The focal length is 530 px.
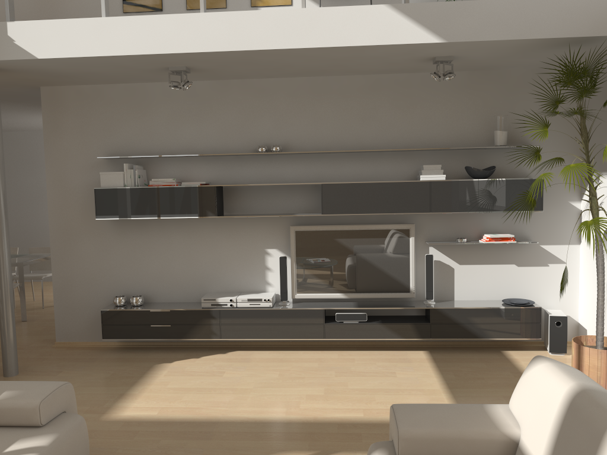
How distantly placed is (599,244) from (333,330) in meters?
2.40

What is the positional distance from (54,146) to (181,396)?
2.97 metres

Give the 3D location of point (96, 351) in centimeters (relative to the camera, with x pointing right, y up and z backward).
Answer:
(-211, -126, -536)

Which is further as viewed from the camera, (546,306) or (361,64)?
(546,306)

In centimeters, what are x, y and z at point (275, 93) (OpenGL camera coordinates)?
(-28, 132, -520)

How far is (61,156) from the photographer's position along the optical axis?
5.40 meters

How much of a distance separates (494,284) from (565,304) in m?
0.71

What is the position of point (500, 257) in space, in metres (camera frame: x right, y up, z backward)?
(1.94, -0.30, -5.18)

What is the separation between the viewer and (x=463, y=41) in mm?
3982

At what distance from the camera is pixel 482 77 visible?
5049mm

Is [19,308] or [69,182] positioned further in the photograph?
[19,308]

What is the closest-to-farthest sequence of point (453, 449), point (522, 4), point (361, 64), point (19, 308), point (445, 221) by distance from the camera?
point (453, 449) < point (522, 4) < point (361, 64) < point (445, 221) < point (19, 308)

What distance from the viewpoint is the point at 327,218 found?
207 inches

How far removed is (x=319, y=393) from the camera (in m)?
4.14

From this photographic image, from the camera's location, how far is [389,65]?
15.6 feet

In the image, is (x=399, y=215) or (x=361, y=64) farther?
(x=399, y=215)

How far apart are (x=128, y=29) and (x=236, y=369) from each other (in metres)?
3.01

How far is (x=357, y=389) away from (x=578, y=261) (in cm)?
261

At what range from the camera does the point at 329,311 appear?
17.5 ft

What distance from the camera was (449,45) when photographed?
4.08 meters

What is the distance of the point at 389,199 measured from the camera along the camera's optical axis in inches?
193

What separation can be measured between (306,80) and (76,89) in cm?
234

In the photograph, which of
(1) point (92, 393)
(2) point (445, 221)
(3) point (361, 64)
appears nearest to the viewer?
(1) point (92, 393)
